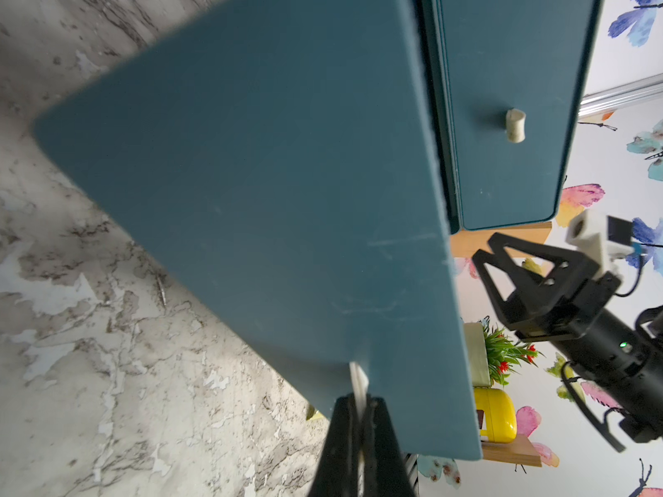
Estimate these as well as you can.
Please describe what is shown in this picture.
A dark gripper reaches a large teal panel beside a marble-patterned surface, with another robotic arm, a plant with red flowers, a yellow object and a butterfly-decorated wall in view.

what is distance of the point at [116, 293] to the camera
That's 14 cm.

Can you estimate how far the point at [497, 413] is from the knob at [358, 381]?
approx 43 cm

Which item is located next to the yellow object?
The plant with red flowers.

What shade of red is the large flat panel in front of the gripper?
It is teal blue, not red.

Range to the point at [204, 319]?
I'd estimate 18 cm.

